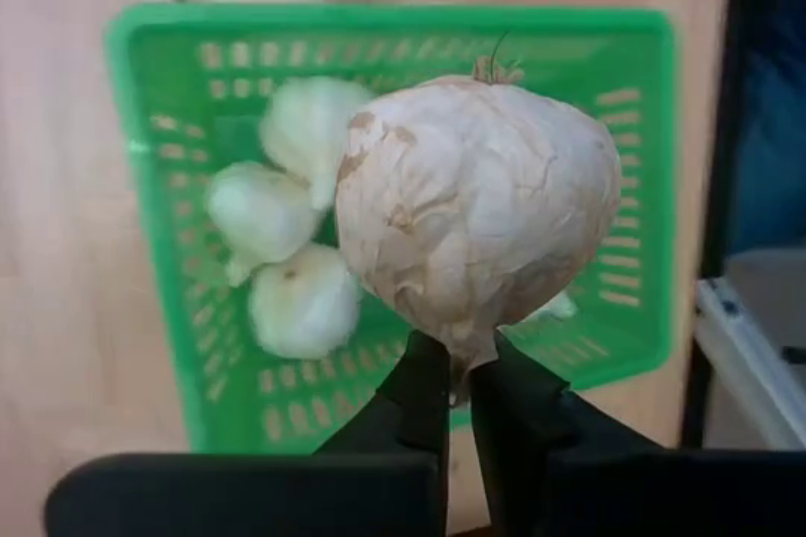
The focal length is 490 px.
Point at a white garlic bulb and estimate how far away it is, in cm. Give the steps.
Pixel: (305, 297)
Edges: (283, 262), (328, 352)
Span in pixels = sqrt((328 - 283)^2 + (352 - 262)^2) = 101 px
Physical span ≈ 3.0 cm
Distance = focal length * physical span / span in pixels = 490 * 3.0 / 101 = 14.6 cm
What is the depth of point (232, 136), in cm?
14.9
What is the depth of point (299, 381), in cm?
15.6
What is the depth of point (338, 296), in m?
0.141
